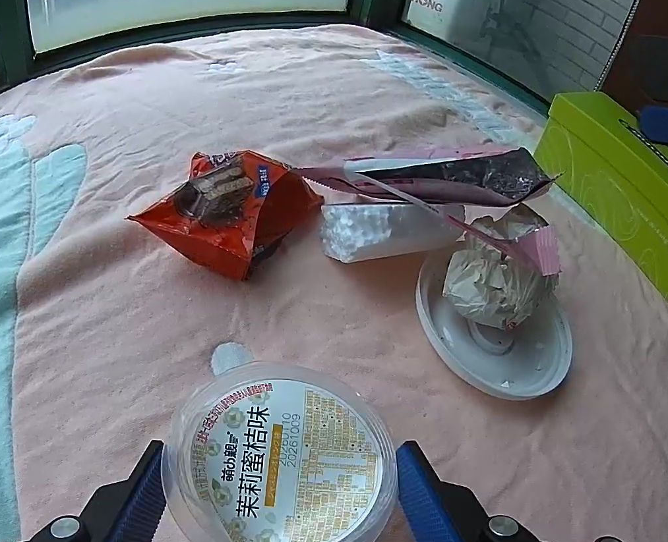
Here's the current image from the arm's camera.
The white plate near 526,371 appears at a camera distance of 0.193 metres.
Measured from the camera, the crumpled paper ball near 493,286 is 0.168 metres away.
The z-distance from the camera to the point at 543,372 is 0.189 metres.
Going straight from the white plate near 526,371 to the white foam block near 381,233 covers 0.105 metres.
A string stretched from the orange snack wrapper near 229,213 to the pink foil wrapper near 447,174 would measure 0.104 metres.
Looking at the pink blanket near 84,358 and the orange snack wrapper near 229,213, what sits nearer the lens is the pink blanket.
